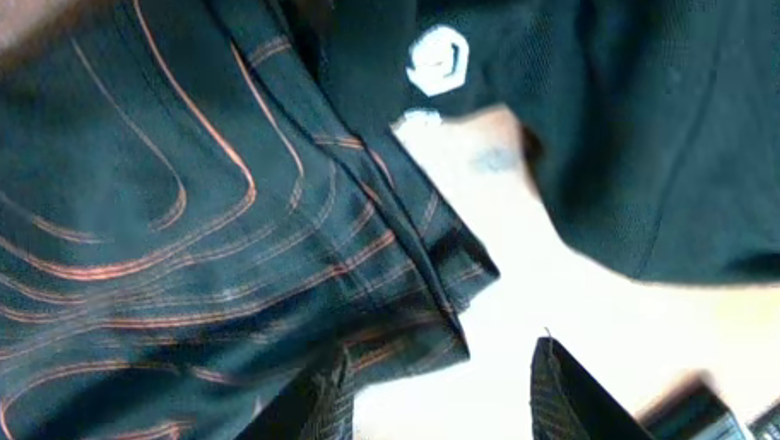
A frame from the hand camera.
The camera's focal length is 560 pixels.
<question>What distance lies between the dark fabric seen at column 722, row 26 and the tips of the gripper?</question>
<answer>11.0 centimetres in a straight line.</answer>
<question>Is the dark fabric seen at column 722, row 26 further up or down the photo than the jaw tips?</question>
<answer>The dark fabric seen at column 722, row 26 is further up in the photo.</answer>
